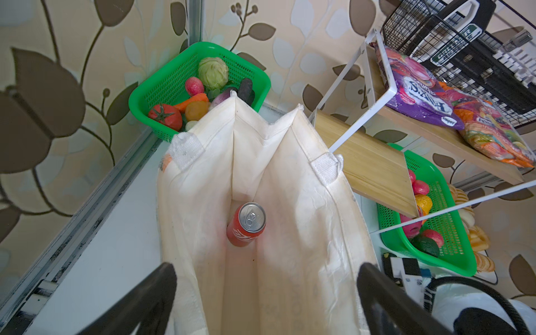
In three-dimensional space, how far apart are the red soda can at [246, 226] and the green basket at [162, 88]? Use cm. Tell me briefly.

Roughly 40.1 centimeters in a straight line.

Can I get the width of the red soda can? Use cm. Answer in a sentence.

That'd be about 5.9 centimeters.

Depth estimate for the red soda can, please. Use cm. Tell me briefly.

34.0 centimeters from the camera.

